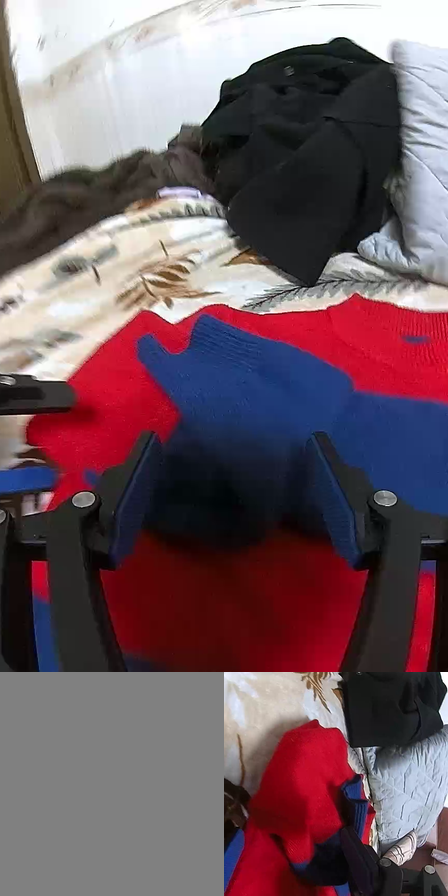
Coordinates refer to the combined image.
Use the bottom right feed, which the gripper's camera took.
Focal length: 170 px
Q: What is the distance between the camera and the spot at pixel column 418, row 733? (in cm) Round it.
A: It's roughly 39 cm from the lens.
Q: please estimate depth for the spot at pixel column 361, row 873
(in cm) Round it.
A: Roughly 8 cm.
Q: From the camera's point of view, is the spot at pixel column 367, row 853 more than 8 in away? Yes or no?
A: No.
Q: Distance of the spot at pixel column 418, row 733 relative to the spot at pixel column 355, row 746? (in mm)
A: About 191 mm, straight-line.
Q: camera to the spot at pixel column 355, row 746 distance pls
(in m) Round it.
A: Depth: 0.36 m.
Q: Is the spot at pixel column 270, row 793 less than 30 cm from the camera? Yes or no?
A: Yes.
